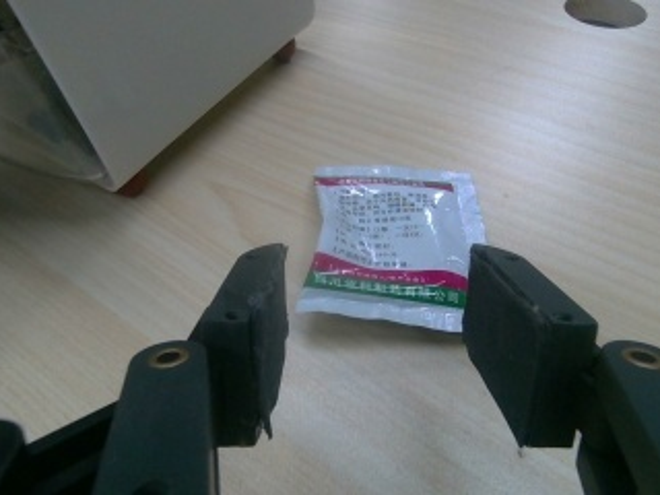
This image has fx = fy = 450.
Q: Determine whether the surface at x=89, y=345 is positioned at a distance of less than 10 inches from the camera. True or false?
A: true
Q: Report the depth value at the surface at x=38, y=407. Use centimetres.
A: 14.4 centimetres, roughly.
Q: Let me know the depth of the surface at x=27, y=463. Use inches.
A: That's 2.2 inches.
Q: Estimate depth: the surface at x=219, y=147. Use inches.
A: Around 8.5 inches.
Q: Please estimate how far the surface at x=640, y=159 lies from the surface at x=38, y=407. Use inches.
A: Estimated: 10.1 inches.
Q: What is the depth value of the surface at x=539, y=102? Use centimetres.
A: 22.8 centimetres or so.
